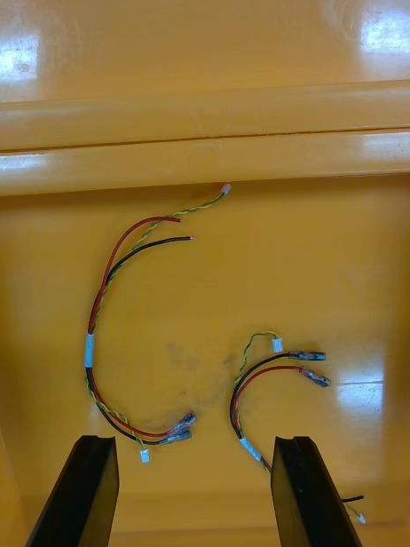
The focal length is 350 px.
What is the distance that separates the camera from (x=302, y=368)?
22.7cm

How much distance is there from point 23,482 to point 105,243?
0.196 meters

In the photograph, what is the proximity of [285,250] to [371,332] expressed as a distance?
0.260ft

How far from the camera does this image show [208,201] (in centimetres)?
19.3

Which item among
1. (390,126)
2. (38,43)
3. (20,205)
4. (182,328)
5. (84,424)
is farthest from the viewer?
(84,424)

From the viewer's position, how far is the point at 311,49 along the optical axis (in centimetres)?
17.2

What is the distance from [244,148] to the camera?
0.410 ft

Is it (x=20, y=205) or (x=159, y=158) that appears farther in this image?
(x=20, y=205)

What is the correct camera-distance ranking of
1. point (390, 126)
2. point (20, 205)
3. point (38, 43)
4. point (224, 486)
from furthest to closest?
point (224, 486)
point (20, 205)
point (38, 43)
point (390, 126)

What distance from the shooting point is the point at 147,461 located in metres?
0.241

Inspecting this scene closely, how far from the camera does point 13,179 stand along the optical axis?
126 mm

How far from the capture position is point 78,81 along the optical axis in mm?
173

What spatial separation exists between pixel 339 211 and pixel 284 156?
8.6 centimetres

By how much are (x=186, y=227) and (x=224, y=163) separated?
7.5 centimetres

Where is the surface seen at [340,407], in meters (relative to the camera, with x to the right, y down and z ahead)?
(0.092, 0.091, 0.239)

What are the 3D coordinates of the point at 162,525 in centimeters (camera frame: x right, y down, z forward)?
(-3.3, 19.7, 26.9)

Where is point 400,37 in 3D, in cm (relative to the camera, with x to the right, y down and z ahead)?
(9.5, -11.5, 17.2)

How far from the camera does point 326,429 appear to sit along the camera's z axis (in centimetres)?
24.4

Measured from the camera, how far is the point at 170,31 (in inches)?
6.59

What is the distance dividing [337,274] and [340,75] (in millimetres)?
106

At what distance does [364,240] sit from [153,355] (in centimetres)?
14.5

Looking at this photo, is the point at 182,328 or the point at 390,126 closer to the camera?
the point at 390,126

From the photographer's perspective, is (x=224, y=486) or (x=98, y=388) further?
(x=224, y=486)
